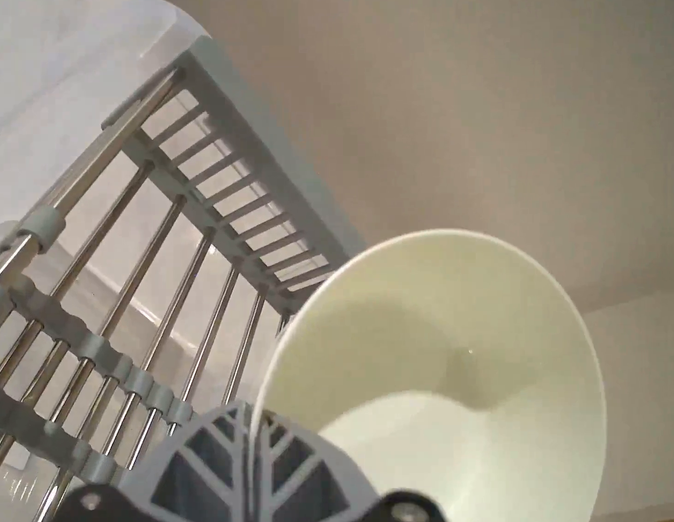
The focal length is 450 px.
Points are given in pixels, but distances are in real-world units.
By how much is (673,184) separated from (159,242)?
3.662 feet

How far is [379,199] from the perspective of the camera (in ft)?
3.574

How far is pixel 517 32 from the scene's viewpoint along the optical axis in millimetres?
828

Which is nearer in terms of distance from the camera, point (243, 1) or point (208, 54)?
point (208, 54)

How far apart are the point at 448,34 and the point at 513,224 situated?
0.466 metres

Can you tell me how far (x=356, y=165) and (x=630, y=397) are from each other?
84.3 centimetres

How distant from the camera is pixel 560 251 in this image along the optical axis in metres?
1.134

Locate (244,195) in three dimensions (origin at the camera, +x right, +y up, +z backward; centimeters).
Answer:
(-6.3, 4.8, -31.5)

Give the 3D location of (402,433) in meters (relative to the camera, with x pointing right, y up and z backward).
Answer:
(0.029, -0.072, -0.187)

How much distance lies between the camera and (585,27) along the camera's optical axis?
80.5 cm

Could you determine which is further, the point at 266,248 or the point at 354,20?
the point at 354,20

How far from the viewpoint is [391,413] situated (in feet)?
0.616

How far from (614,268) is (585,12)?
630mm

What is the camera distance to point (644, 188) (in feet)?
3.277

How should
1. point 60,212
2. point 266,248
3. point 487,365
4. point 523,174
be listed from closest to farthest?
point 60,212, point 487,365, point 266,248, point 523,174

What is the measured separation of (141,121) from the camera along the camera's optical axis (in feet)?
0.720

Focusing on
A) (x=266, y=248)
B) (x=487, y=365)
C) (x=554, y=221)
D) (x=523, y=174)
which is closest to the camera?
(x=487, y=365)

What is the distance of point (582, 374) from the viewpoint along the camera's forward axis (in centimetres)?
17.6

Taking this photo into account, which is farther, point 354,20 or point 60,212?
point 354,20

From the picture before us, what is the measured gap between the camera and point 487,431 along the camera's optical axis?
0.638 feet

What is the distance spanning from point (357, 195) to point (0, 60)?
811 mm

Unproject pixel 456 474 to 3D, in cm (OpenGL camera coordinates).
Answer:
(5.3, -9.0, -18.9)

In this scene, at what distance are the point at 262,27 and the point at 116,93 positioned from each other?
0.455 meters
